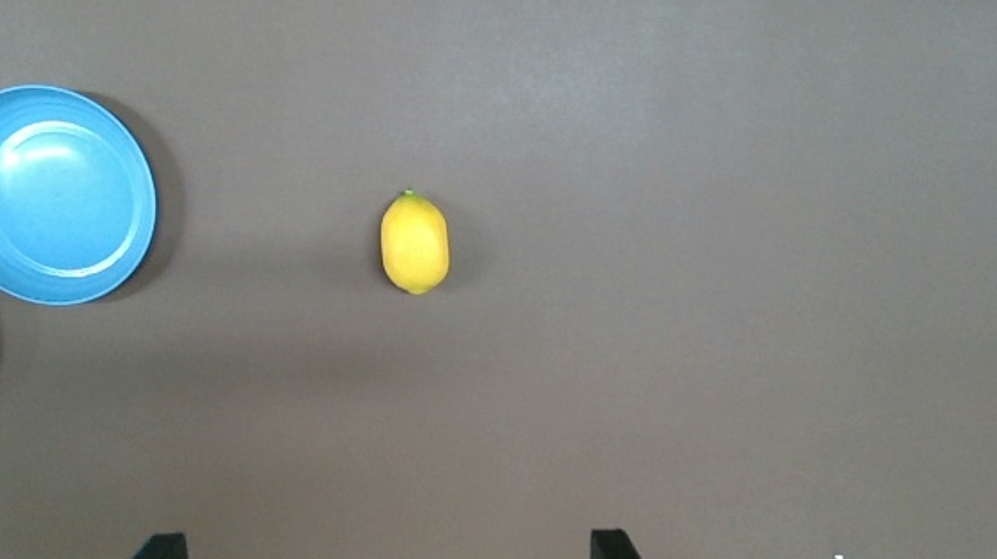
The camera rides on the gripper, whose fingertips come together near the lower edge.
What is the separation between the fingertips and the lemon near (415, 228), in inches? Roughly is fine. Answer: 17in.
